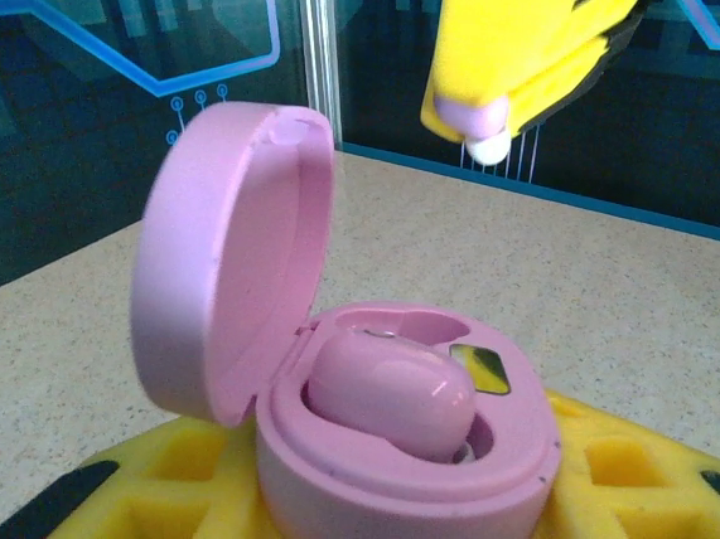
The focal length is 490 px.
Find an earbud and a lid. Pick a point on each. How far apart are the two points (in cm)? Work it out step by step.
Earbud: at (392, 388), depth: about 6.0 cm
Lid: at (188, 302), depth: about 5.1 cm
Difference across the image: about 2.4 cm
Depth difference = 6.0 - 5.1 = 0.9 cm
Total distance = sqrt(difference across the image^2 + depth difference^2) = sqrt(2.4^2 + 0.9^2) = 2.6 cm
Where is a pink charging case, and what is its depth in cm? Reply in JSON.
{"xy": [191, 334], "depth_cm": 5.2}
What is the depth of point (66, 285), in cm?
49.9
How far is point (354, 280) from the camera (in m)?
0.504
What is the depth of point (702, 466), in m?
0.064
